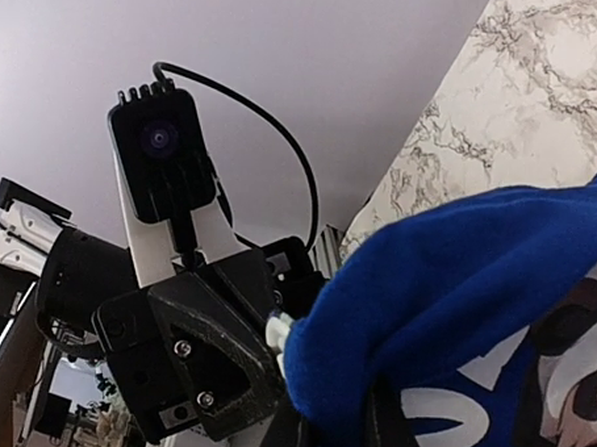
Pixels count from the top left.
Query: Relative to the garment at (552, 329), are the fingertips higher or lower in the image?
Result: Lower.
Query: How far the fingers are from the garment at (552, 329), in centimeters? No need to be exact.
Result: Around 6cm.
